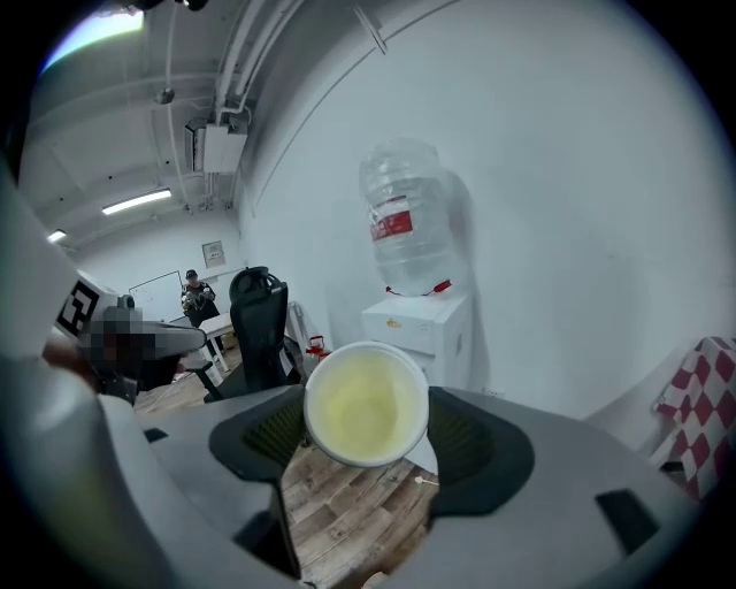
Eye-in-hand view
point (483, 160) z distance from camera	15.8 inches
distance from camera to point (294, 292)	65.4 inches
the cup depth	3.6 inches
